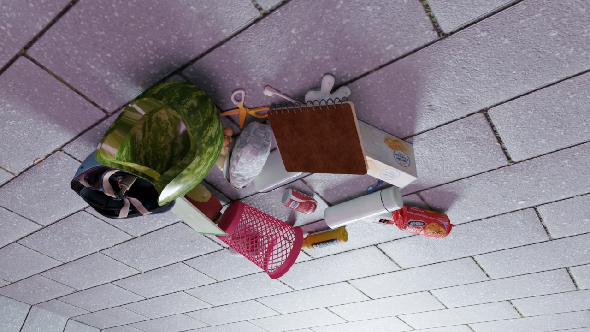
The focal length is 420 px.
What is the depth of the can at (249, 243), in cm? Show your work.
Endpoints: (230, 253), (261, 239)
Actual size ≈ 12.0 cm
Size in pixels = √((261 - 230)² + (253 - 239)²) = 34 px
Depth = focal length × actual size / size in pixels = 420 × 12.0 / 34 = 148.2 cm
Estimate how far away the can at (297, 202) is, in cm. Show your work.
Endpoints: (282, 194), (315, 208)
Actual size ≈ 10.5 cm
Size in pixels = √((315 - 282)² + (208 - 194)²) = 36 px
Depth = focal length × actual size / size in pixels = 420 × 10.5 / 36 = 122.5 cm
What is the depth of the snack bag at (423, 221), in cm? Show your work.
Endpoints: (392, 213), (454, 226)
Actual size ≈ 18.3 cm
Size in pixels = √((454 - 392)² + (226 - 213)²) = 63 px
Depth = focal length × actual size / size in pixels = 420 × 18.3 / 63 = 122.0 cm
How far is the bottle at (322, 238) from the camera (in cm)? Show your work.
Endpoints: (302, 243), (347, 233)
Actual size ≈ 15.2 cm
Size in pixels = √((347 - 302)² + (243 - 233)²) = 46 px
Depth = focal length × actual size / size in pixels = 420 × 15.2 / 46 = 138.8 cm
